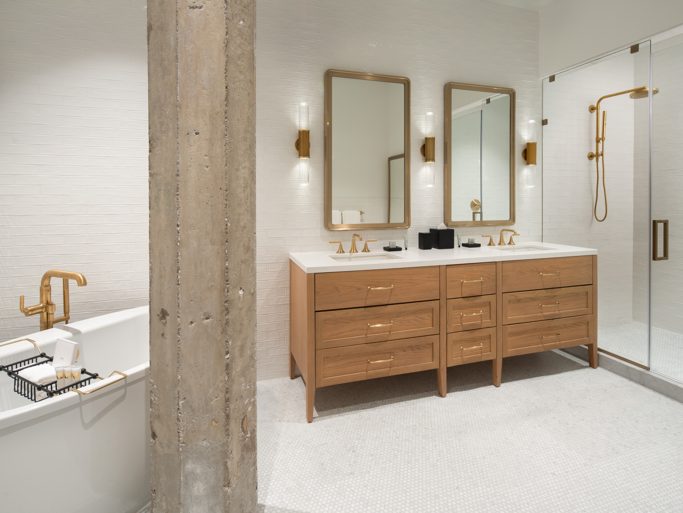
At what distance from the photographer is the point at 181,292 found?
1.19 meters

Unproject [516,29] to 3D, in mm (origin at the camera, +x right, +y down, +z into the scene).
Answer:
(1435, -1858, 3323)

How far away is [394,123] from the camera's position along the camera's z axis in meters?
2.99

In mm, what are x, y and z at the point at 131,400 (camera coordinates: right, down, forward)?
(-825, 565, 1599)

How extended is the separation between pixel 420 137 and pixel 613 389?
216cm

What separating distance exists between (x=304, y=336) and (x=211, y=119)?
4.79 feet

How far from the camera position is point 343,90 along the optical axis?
2.88m

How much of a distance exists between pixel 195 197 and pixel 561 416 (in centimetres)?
230

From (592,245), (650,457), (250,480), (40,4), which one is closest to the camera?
(250,480)

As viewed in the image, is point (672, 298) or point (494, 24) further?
point (494, 24)

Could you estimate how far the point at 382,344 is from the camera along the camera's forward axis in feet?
7.96

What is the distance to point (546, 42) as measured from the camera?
10.9 ft

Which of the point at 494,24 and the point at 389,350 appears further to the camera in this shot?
the point at 494,24

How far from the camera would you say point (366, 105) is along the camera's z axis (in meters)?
2.93

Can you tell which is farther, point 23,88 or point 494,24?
point 494,24

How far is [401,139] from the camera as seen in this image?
301cm

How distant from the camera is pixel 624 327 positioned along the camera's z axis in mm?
2889

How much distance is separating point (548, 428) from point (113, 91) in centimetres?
320

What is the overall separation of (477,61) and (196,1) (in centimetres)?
268

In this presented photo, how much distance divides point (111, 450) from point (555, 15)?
4.08 m

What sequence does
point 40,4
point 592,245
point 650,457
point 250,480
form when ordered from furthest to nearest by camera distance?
point 592,245
point 40,4
point 650,457
point 250,480

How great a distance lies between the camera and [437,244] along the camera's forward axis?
3.02 m

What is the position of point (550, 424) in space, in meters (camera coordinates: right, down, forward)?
(1.15, 0.92, 2.23)
